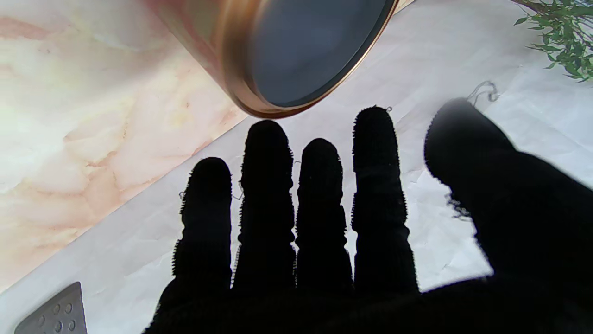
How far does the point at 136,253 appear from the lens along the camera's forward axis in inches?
12.40

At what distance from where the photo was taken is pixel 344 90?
463 mm

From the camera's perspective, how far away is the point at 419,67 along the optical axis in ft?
1.480

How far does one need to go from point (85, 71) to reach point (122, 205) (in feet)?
0.662

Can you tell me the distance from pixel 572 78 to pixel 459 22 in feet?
0.656

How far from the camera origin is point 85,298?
29.4 cm

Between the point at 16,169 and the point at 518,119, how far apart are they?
0.607 metres

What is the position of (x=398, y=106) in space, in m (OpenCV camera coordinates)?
(0.163, -0.096, 0.426)

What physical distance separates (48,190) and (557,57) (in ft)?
2.412

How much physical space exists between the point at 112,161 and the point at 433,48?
530 millimetres

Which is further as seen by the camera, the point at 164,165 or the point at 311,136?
the point at 311,136

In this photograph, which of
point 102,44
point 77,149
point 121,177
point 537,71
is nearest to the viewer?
point 102,44

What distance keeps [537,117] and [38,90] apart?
58.9 cm

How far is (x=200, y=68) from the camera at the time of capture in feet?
0.917

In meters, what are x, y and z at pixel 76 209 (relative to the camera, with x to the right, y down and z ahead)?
(-0.270, 0.055, 0.300)

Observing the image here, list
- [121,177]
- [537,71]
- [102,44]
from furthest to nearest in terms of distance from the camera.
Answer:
1. [537,71]
2. [121,177]
3. [102,44]

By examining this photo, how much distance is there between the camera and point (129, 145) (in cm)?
28.8

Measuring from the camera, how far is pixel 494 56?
0.425m

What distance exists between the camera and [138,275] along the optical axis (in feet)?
0.994

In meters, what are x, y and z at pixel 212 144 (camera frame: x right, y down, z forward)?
(-0.134, -0.029, 0.381)

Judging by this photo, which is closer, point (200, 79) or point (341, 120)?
point (200, 79)

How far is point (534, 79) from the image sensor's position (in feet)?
1.312
